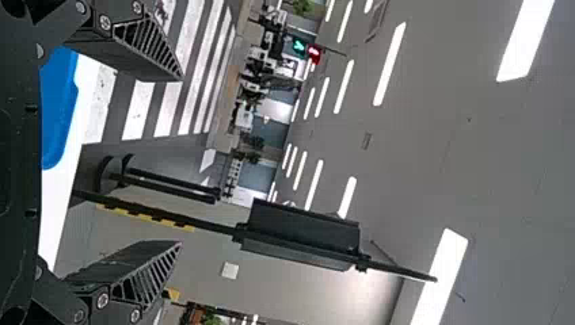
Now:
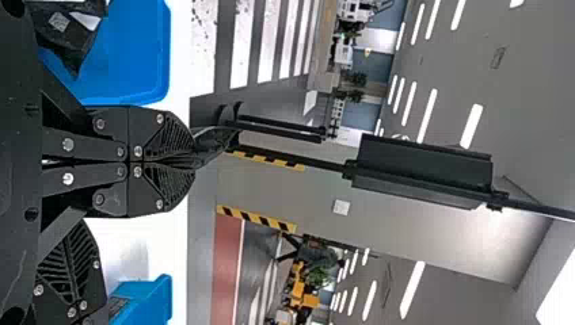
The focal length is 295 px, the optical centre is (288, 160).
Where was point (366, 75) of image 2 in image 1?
[264, 139]
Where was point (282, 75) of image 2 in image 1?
[181, 131]
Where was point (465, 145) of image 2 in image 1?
[343, 212]
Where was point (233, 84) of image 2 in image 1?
[126, 136]
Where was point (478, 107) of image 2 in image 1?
[353, 180]
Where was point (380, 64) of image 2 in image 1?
[277, 131]
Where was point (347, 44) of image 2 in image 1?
[248, 110]
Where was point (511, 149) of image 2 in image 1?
[376, 217]
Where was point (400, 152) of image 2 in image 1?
[287, 217]
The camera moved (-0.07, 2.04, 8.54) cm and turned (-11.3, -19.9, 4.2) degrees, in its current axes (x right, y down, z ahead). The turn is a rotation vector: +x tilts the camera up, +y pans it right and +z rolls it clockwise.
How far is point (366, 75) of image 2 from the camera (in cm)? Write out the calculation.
Match in image 1: (264, 139)
Lens distortion: small
Corrected for the turn = (264, 139) rotated by (11.3, 19.9, -4.2) degrees = (366, 75)
Parallax in x = 366 - 366 = 0 px, too small to triangulate
Depth by eye ≈ 918.9 cm
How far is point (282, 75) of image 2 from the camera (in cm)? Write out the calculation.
Match in image 1: (181, 131)
Lens distortion: small
Corrected for the turn = (181, 131) rotated by (11.3, 19.9, -4.2) degrees = (282, 78)
Parallax in y = 78 - 75 = 3 px, too small to triangulate
Depth by eye ≈ 393.3 cm
